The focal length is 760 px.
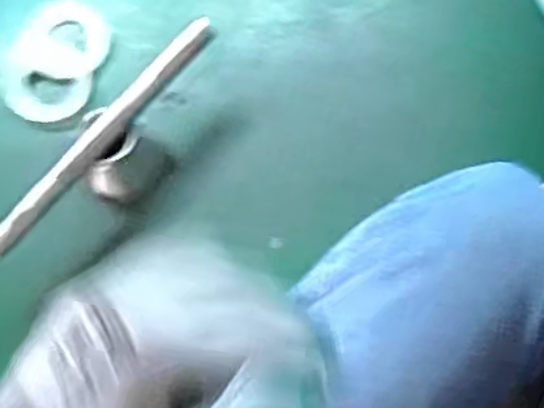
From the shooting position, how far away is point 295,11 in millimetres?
583

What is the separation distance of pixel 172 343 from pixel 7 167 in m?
0.325

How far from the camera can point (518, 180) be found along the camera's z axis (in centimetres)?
41.2

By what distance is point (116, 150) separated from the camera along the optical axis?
51.0 centimetres

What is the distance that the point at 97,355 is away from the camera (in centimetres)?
28.3

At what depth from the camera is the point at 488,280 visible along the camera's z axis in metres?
0.387

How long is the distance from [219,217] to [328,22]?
171 mm

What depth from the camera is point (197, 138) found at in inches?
22.41

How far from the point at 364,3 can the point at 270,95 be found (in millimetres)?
104

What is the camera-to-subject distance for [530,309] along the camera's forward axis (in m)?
0.389

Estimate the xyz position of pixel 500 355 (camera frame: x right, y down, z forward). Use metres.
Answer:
(0.120, 0.079, 0.390)

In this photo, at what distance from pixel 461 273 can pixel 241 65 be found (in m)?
0.264

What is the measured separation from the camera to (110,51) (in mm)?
583

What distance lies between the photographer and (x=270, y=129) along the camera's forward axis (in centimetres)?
57.4

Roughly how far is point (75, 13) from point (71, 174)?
6.24 inches

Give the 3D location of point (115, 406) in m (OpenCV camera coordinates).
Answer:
(-0.054, 0.070, 0.271)

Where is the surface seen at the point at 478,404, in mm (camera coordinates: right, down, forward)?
(111, 108, 399)
